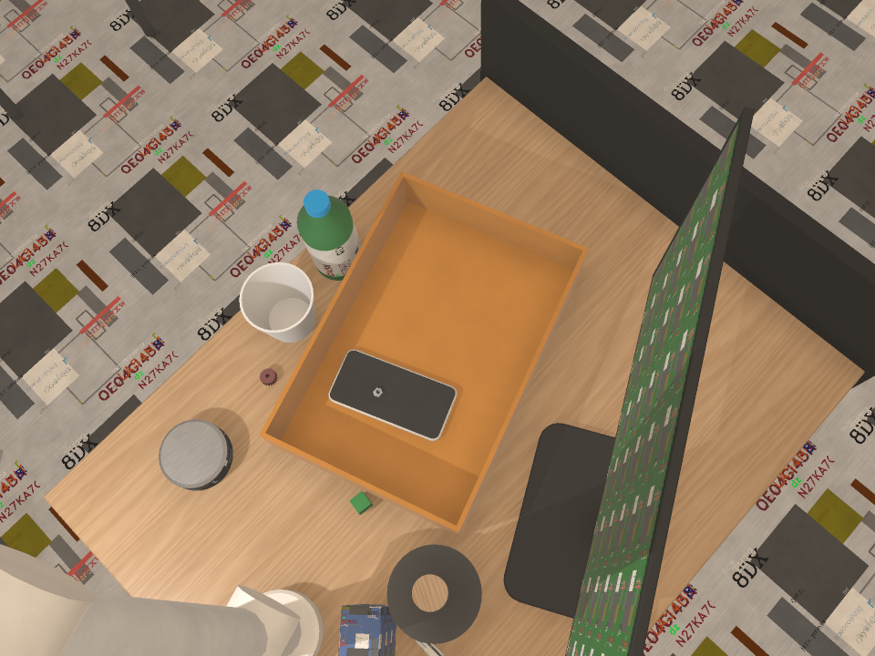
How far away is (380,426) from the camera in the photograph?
1.062 meters

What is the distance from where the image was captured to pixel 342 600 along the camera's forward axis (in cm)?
100.3

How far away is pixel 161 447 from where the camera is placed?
103.4 cm

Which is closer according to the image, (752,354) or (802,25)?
(752,354)

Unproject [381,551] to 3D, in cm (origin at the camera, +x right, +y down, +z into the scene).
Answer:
(-6.8, 27.0, 101.8)

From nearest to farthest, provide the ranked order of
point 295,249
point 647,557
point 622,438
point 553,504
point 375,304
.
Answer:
point 647,557 < point 622,438 < point 553,504 < point 375,304 < point 295,249

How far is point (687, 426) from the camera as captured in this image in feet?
1.942

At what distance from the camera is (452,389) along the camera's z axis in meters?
1.064

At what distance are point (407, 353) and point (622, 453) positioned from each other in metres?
0.337

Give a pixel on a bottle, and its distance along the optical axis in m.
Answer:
[328,233], 1.005 m

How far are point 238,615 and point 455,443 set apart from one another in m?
0.369

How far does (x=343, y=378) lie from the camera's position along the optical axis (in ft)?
3.525

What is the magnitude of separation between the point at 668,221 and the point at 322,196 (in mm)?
470

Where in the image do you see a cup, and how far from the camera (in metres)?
[279,302], 1.118 metres

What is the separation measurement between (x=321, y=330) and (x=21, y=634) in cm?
61.9

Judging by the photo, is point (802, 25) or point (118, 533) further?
point (802, 25)

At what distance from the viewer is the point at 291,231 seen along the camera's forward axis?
6.316 feet

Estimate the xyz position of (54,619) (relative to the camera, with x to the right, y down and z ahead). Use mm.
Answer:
(-203, 154, 447)

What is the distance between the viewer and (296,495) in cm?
104.3
